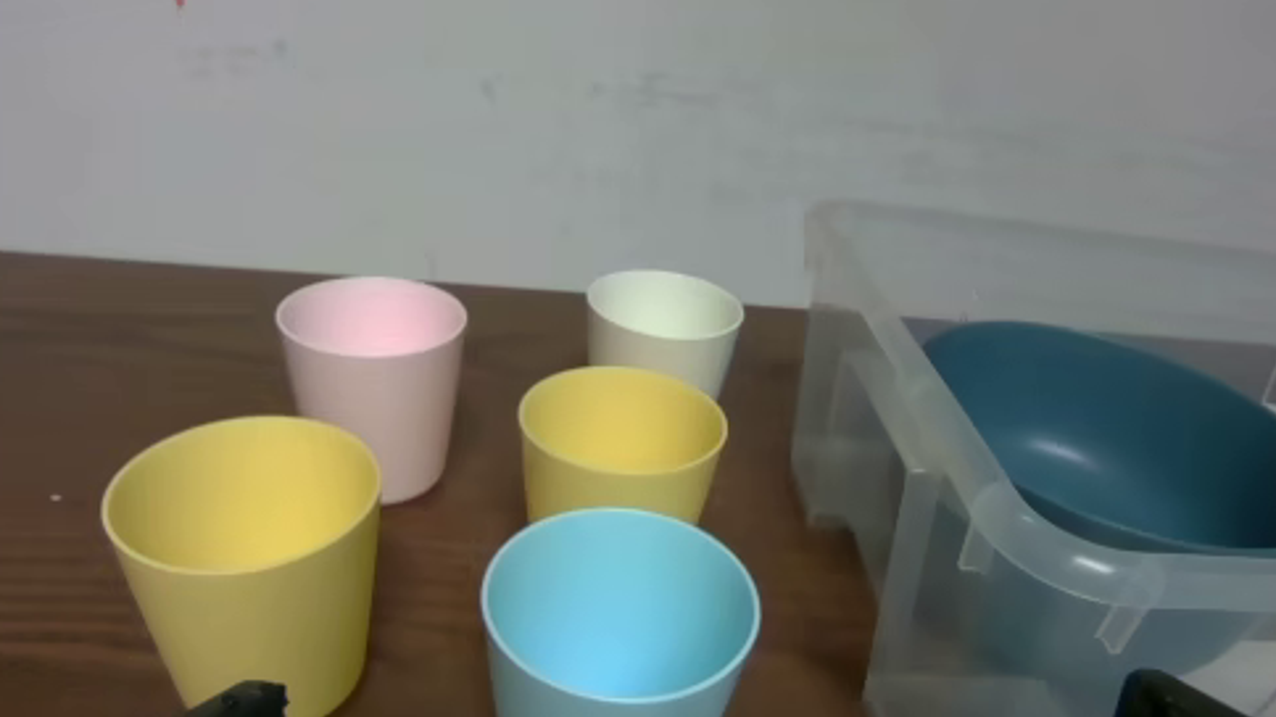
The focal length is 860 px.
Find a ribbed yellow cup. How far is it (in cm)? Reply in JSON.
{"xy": [241, 507], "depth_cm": 29.3}
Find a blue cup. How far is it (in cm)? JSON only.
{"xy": [620, 599], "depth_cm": 27.7}
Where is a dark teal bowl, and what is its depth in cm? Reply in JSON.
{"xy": [1142, 454], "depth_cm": 40.1}
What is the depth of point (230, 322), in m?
0.506
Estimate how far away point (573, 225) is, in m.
0.584
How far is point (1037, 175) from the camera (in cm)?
60.3
